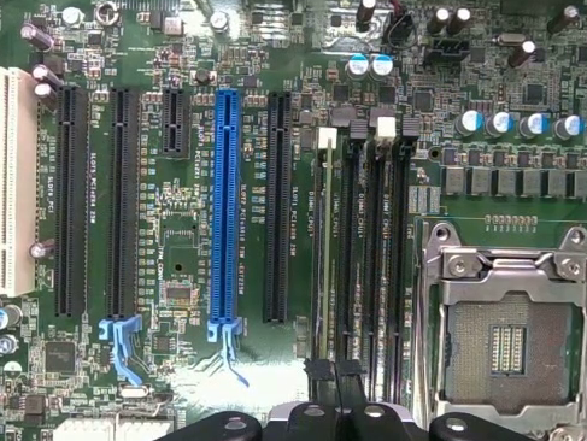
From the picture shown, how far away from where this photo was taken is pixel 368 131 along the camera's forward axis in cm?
18.7

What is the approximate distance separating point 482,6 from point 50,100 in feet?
0.577

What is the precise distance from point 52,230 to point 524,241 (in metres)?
0.192

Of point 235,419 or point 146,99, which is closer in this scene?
point 235,419

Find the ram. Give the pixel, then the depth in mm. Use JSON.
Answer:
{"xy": [322, 257], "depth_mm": 191}

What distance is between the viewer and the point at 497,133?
0.609 feet

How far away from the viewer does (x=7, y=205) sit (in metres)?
0.181

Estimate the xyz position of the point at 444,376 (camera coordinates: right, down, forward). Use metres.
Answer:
(0.061, 0.063, 0.189)

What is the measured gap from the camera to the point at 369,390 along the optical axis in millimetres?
190

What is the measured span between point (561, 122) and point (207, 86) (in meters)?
0.142

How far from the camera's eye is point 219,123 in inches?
7.24

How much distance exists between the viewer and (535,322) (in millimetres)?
187

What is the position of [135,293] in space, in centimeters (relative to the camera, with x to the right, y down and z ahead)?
(-6.3, 2.9, 19.3)

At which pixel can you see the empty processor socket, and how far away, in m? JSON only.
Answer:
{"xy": [510, 347], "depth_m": 0.188}

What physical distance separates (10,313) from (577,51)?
0.251 m

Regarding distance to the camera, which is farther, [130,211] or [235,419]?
[130,211]

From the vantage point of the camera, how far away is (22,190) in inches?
7.27

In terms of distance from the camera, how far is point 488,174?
0.185 metres
